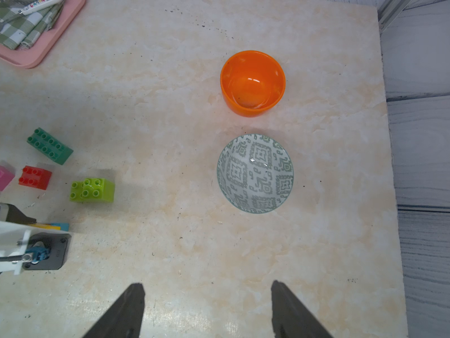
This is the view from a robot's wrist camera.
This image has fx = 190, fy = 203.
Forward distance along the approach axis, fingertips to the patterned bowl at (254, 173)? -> Approx. 23.3 cm.
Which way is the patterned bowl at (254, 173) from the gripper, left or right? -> Right.
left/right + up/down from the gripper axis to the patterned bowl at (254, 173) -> 7.6 cm to the right; 5.0 cm down.
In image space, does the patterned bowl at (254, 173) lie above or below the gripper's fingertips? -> Above.
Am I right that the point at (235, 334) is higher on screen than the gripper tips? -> No.
